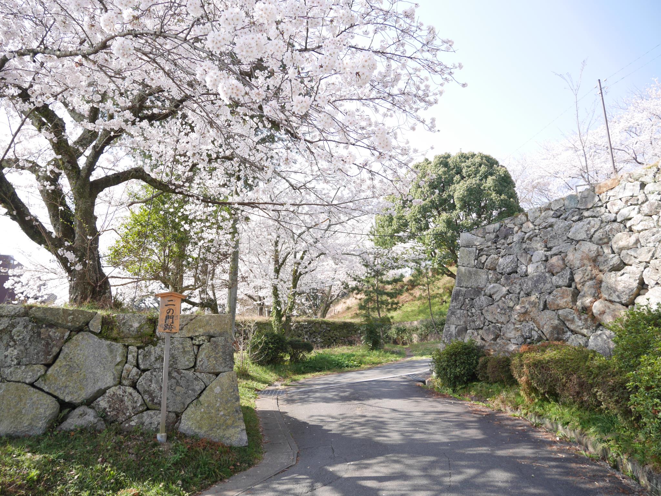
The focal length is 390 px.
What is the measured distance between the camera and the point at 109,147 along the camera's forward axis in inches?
305

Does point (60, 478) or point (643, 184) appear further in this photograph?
point (643, 184)

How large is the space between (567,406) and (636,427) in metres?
1.25

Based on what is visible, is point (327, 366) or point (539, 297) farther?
point (327, 366)

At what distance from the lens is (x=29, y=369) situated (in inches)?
167

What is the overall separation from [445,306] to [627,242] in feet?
50.5

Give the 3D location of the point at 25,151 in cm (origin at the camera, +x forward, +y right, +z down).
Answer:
(735, -577, -183)

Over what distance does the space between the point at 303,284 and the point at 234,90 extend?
13.2 meters

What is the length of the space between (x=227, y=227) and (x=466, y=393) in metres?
6.33

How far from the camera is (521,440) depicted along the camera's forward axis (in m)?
4.91

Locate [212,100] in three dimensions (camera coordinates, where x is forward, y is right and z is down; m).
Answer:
(4.77, -1.45, -1.81)

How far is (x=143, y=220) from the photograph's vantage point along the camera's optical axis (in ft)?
27.1

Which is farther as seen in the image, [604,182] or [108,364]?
[604,182]

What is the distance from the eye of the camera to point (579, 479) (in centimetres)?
377

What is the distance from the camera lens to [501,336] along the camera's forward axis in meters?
7.71

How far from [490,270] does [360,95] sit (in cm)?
550

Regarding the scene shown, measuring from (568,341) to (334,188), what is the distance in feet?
15.8

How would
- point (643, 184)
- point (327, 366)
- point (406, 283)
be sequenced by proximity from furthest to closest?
point (406, 283)
point (327, 366)
point (643, 184)

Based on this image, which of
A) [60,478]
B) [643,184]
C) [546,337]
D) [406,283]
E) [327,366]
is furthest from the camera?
[406,283]

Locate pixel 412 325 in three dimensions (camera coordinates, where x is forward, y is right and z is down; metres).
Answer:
(20.25, 4.26, 4.02)

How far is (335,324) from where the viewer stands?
61.4 feet

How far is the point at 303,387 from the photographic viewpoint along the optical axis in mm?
9562

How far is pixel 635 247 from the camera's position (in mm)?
5676
